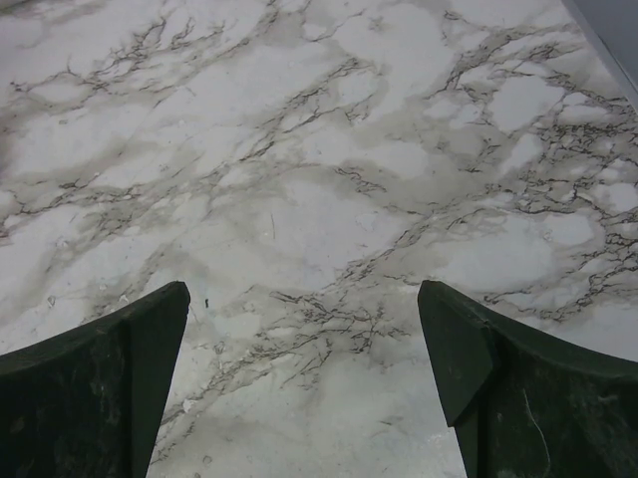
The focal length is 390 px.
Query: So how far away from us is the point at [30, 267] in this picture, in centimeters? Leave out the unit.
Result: 30.0
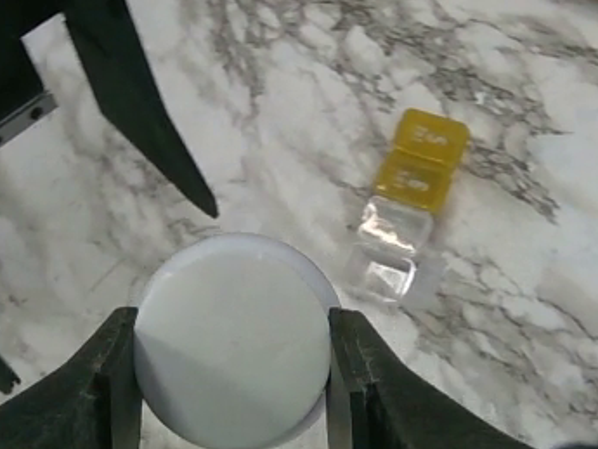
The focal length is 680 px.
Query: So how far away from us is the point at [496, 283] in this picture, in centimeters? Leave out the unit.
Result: 40.1
